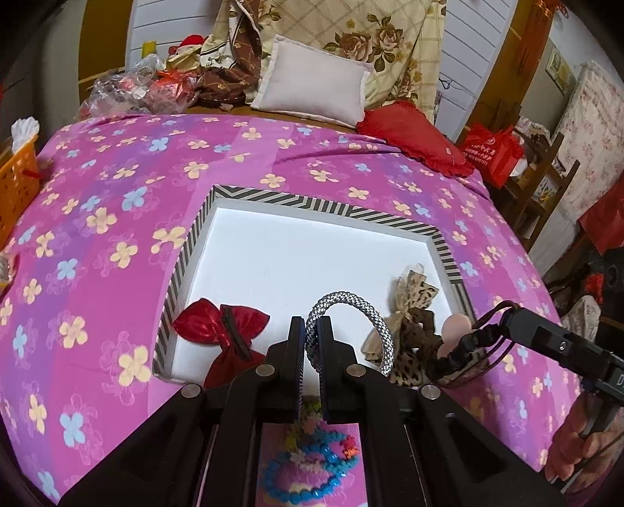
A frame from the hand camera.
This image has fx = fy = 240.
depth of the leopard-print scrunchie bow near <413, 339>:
205 millimetres
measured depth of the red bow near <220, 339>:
168 millimetres
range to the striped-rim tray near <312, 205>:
297 millimetres
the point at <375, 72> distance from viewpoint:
740 millimetres
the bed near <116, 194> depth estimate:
259 millimetres
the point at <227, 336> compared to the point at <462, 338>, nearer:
the point at <462, 338>
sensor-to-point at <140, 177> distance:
297 millimetres
